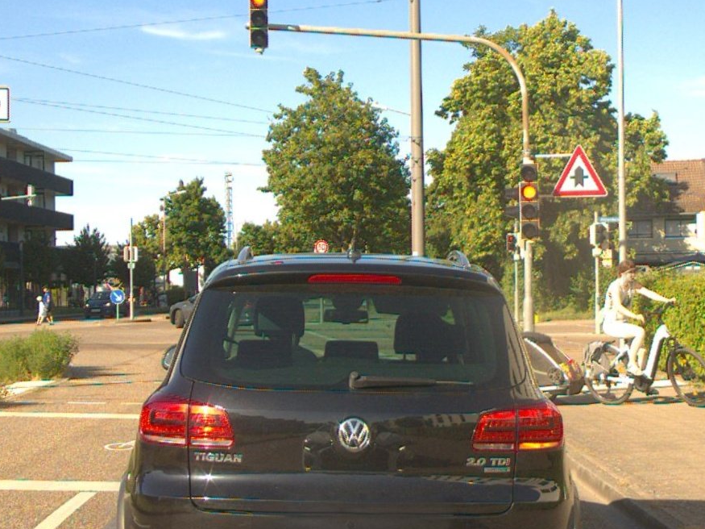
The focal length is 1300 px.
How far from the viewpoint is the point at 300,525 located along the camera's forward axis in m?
4.30

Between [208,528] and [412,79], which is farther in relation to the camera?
[412,79]

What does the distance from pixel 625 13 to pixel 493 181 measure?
27089 mm

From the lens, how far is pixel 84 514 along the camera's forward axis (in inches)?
346

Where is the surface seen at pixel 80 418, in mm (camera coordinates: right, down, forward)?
(-3216, 1731, 15419)

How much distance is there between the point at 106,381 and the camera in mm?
21667

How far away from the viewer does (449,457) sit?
4627 millimetres

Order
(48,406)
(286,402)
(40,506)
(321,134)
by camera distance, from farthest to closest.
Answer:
(321,134)
(48,406)
(40,506)
(286,402)

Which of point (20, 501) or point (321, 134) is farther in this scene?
point (321, 134)

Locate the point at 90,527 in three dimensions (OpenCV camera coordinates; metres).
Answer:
(-1.69, 1.61, 8.39)

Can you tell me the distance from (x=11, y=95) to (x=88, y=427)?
7.06m

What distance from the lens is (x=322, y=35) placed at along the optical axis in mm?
19619

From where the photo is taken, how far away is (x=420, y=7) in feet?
170

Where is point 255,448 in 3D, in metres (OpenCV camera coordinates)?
(-0.35, 0.64, 4.73)

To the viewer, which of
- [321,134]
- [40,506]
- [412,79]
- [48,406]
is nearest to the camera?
[40,506]

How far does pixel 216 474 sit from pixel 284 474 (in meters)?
0.26

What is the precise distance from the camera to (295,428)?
471 centimetres

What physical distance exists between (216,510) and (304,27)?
50.7ft

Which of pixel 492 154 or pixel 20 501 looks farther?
pixel 492 154

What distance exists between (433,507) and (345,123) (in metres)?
63.0

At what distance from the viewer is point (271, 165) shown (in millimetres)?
70268

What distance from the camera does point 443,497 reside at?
14.9 feet

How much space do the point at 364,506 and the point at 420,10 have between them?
48495 millimetres
